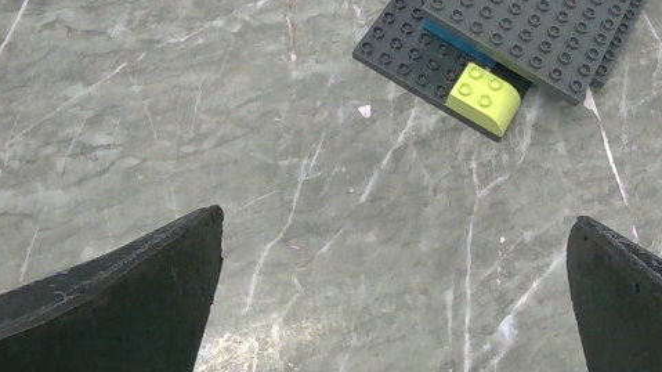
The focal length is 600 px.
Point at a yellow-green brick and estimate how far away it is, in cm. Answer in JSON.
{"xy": [485, 98], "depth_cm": 42.5}
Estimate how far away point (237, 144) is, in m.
0.42
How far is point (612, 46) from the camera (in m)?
0.47
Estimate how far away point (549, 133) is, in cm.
45.6
